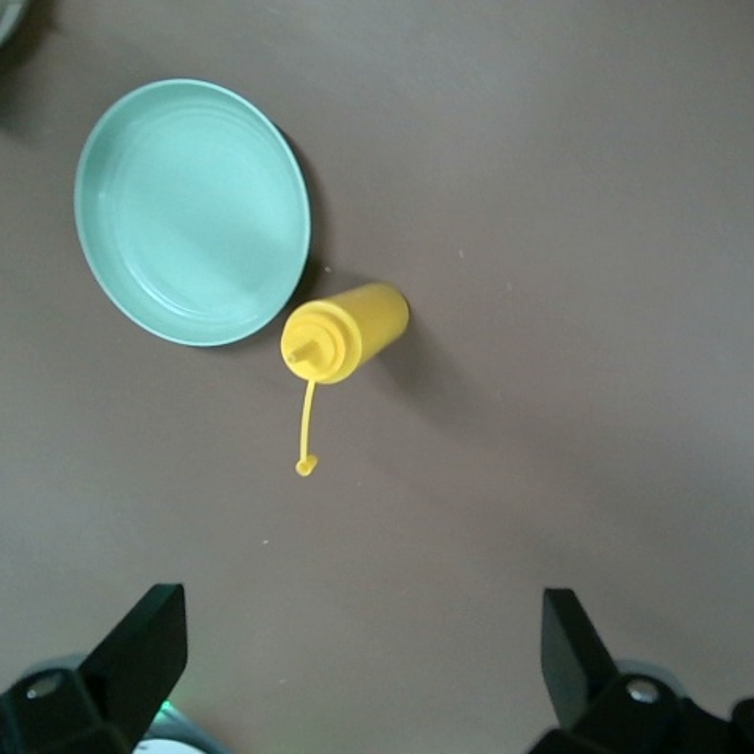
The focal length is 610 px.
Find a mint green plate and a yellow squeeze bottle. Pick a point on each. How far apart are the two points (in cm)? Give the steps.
Mint green plate: pixel (190, 195), depth ≈ 48.1 cm
Yellow squeeze bottle: pixel (333, 333), depth ≈ 32.9 cm
Offset in the image plane ≈ 18.0 cm
Depth offset = 48.1 - 32.9 = 15.2 cm
Total distance = √(offset in the image plane² + depth offset²) = √(18.0² + 15.2²) = 23.6 cm
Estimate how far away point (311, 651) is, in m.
0.575
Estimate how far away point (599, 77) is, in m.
0.404
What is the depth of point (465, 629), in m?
0.530
